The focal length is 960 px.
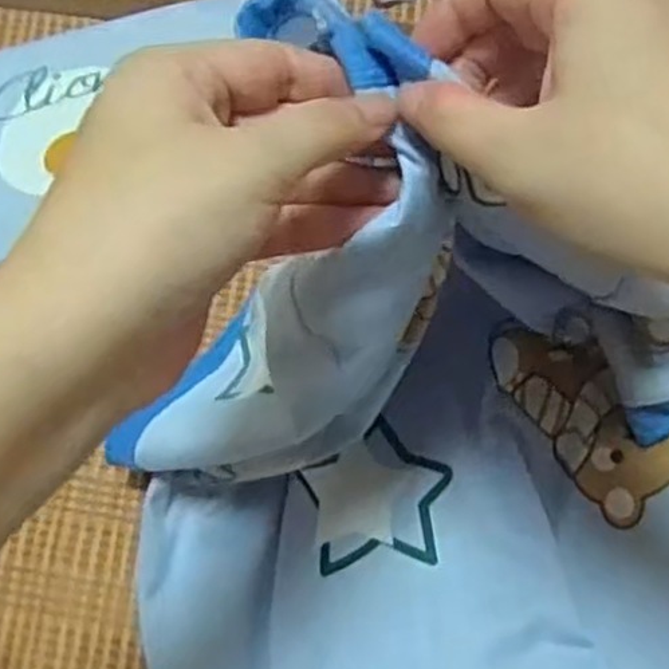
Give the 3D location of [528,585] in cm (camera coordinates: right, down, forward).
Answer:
(9.0, 11.5, 44.5)

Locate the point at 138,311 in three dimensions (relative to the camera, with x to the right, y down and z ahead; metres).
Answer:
(-0.043, -0.006, 0.220)

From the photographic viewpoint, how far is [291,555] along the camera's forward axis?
466 millimetres

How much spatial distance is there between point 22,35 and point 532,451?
0.382 m

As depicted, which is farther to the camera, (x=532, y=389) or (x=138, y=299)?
(x=532, y=389)

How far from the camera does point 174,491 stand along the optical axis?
47.1cm

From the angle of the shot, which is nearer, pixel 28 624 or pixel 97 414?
pixel 97 414

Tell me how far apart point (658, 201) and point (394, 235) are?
9.2cm

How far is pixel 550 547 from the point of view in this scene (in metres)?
0.446

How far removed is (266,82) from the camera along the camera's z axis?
0.266m

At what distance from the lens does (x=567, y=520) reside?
45.1cm

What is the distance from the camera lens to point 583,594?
1.438 ft

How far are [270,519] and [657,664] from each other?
0.188m

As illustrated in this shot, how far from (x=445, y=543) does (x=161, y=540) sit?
0.434ft

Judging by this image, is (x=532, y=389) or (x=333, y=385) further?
(x=532, y=389)

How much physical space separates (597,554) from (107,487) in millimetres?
240

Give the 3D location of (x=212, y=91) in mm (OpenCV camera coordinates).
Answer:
(-32, -64, 255)

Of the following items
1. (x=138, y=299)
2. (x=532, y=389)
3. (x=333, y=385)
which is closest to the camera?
(x=138, y=299)

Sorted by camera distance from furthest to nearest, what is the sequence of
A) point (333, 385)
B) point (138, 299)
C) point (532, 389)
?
point (532, 389) > point (333, 385) > point (138, 299)

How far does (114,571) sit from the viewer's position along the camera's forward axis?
1.592ft

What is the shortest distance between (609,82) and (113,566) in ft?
1.190

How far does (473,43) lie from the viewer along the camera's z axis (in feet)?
0.883

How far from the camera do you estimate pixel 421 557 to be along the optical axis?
1.510 ft
